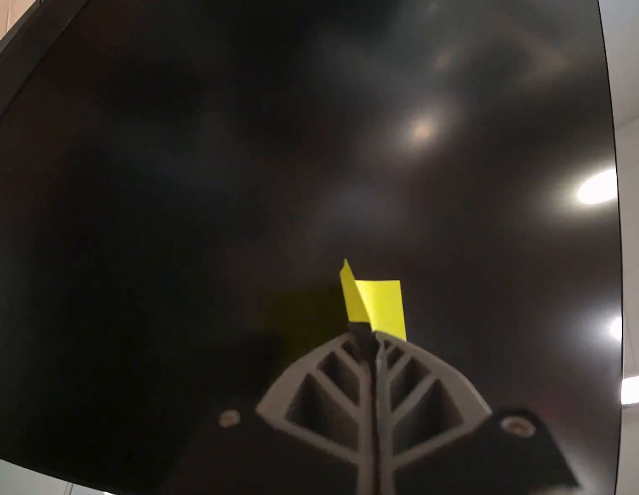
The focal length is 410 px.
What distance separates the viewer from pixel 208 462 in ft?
0.227

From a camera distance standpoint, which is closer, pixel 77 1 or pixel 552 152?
pixel 77 1

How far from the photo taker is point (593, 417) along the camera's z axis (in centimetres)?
21.6

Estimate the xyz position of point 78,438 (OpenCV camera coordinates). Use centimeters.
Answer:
(-7.2, 5.6, 11.8)

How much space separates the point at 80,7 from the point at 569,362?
29.1 centimetres

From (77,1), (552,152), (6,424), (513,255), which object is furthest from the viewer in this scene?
(552,152)

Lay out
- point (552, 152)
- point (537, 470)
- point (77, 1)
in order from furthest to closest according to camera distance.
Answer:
1. point (552, 152)
2. point (77, 1)
3. point (537, 470)

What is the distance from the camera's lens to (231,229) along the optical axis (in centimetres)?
15.2

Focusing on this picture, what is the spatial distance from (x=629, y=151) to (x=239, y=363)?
8.465ft

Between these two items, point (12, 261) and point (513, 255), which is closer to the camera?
point (12, 261)

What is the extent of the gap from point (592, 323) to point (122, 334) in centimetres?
25.5

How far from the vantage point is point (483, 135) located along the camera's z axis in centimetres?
22.5

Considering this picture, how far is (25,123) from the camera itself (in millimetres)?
129

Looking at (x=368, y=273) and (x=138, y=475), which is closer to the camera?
(x=138, y=475)

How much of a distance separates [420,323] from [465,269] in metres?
0.041

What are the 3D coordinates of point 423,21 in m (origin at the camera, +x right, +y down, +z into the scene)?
(0.060, -0.134, 0.225)

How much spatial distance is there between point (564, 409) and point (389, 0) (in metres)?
0.250

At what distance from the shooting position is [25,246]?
12.3 centimetres

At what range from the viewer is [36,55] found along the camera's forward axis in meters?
0.134

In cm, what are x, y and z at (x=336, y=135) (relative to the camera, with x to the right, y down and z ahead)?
(0.7, -5.0, 18.1)

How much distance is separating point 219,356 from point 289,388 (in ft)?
0.191

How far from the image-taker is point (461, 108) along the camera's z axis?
222 millimetres

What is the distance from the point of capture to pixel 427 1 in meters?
0.231
